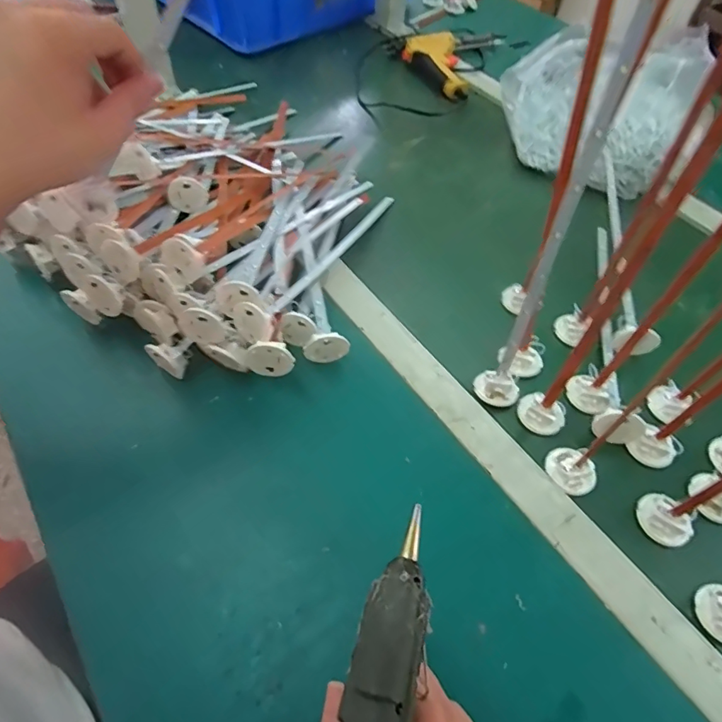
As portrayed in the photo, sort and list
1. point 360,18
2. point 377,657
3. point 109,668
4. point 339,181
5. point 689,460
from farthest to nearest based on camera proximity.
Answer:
point 360,18 → point 339,181 → point 689,460 → point 109,668 → point 377,657

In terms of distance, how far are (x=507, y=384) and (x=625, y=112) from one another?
1.406ft

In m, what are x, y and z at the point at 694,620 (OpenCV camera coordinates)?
(0.233, 0.181, 0.337)

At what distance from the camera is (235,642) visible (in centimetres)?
31.6

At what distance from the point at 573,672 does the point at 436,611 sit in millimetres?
92

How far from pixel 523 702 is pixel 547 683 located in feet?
0.065

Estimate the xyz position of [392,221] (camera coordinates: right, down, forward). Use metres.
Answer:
(0.037, -0.163, 0.566)

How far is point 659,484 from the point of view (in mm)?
396

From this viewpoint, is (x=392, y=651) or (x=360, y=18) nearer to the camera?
(x=392, y=651)

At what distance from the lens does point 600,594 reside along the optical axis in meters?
0.336

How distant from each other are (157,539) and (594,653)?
309 millimetres

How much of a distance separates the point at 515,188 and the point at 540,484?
421mm

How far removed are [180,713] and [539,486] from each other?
11.42 inches

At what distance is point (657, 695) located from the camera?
303 mm

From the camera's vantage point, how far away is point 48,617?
473mm

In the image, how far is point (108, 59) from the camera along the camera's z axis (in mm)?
284

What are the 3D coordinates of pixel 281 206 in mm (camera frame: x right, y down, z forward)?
(-86, -168, 527)

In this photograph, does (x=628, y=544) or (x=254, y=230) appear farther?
(x=254, y=230)

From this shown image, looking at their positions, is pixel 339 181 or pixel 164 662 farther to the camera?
pixel 339 181

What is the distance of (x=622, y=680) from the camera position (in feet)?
1.004

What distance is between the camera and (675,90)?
2.031 feet

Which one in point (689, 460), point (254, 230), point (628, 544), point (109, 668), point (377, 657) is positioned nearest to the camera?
point (377, 657)

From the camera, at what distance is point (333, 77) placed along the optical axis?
31.11 inches
